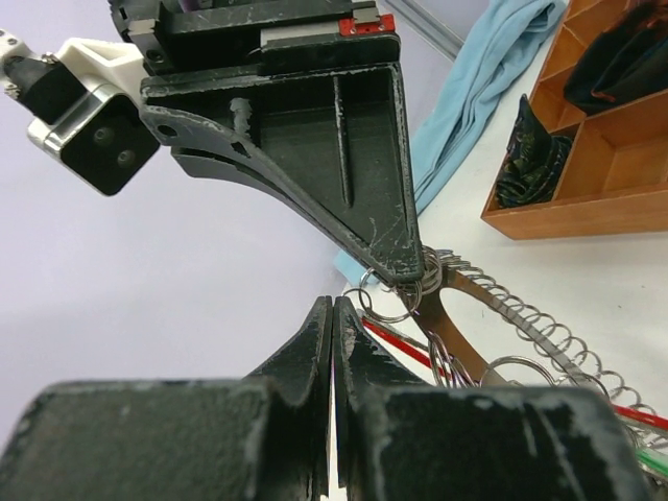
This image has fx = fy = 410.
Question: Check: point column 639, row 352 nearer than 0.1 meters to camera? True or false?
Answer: false

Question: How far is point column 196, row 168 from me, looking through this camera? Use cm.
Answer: Looks like 18.3 centimeters.

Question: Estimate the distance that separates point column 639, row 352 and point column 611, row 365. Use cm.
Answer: About 2.0 centimeters, straight-line.

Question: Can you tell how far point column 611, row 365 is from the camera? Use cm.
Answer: Estimated at 27.9 centimeters.

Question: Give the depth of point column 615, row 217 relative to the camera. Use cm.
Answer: Depth: 30.5 centimeters.

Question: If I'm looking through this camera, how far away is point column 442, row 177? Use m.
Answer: I'd estimate 0.628 meters.

